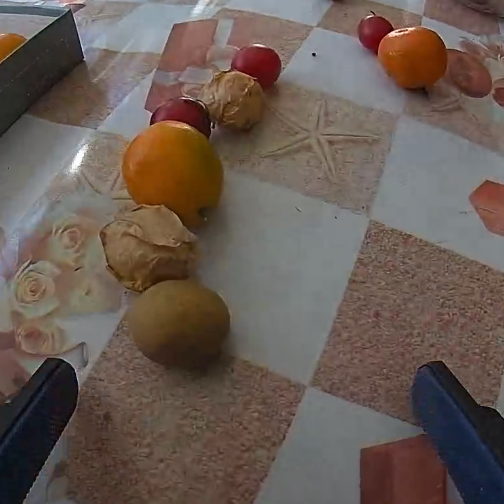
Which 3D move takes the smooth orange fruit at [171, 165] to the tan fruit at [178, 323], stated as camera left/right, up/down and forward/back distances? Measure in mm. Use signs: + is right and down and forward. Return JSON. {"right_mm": 6, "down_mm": 45, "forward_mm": -21}
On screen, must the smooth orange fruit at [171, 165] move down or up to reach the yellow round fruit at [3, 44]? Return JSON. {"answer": "up"}
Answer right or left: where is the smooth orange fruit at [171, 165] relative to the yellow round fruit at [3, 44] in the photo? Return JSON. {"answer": "right"}
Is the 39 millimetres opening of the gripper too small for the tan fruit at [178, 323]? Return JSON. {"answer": false}
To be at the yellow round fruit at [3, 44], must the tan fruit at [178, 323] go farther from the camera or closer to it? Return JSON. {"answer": "farther"}
